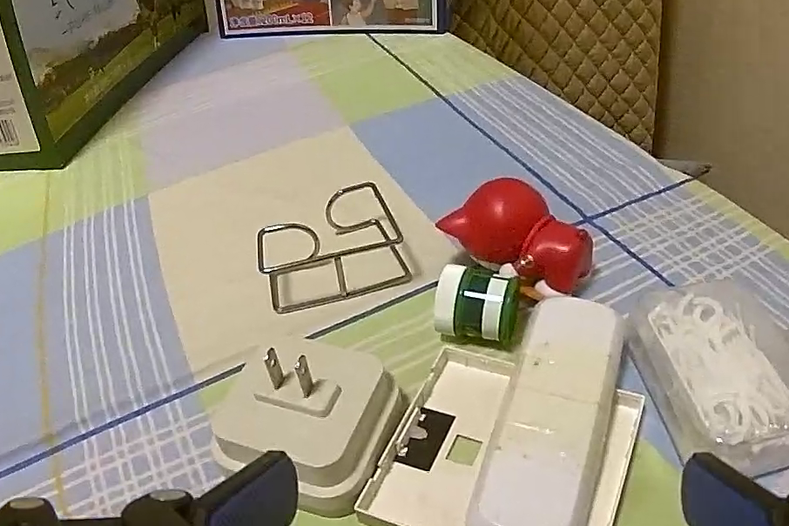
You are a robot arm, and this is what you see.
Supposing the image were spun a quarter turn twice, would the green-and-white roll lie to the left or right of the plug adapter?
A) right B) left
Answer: B
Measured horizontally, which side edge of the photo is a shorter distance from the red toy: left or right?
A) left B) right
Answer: B
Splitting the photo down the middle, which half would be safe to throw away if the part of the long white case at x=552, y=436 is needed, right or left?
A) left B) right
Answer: A
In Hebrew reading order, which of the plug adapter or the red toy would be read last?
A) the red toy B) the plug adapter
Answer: B
